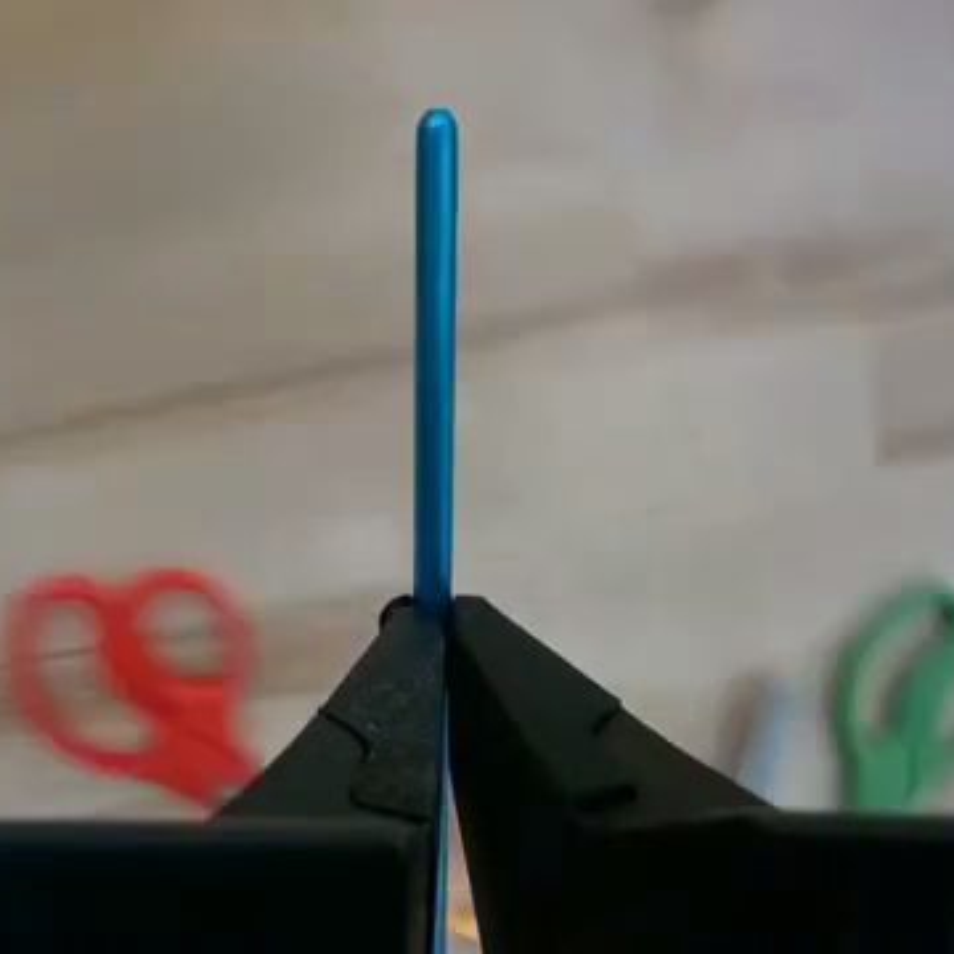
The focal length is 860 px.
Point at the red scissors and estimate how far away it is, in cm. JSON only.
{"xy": [194, 759], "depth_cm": 21.9}
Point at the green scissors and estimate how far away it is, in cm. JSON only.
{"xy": [899, 751], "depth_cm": 24.8}
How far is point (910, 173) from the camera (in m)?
0.222
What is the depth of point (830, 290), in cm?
22.5
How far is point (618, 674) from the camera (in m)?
0.237
